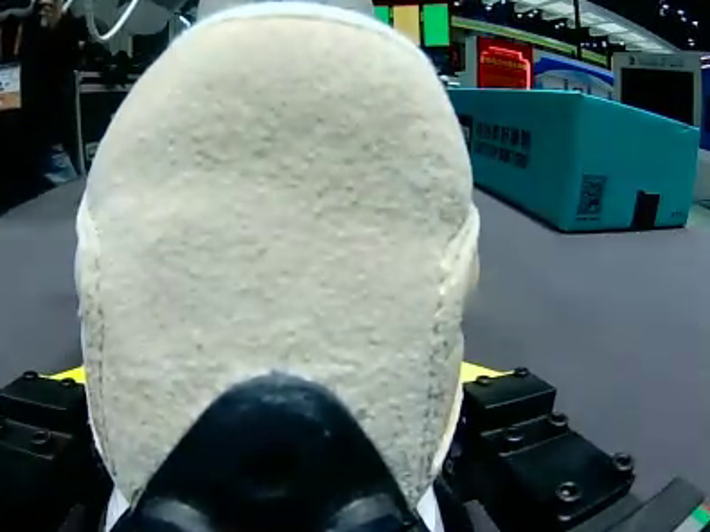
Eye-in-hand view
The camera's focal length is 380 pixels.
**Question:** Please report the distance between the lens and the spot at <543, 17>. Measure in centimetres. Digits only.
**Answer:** 671.3

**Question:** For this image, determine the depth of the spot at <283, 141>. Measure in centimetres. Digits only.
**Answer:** 5.2

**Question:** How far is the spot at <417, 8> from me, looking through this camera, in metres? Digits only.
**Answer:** 6.695

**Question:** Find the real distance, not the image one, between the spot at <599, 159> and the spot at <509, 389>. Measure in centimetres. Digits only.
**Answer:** 35.4

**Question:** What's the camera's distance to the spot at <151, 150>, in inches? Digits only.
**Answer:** 1.9

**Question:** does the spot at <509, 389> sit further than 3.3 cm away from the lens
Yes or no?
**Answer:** yes

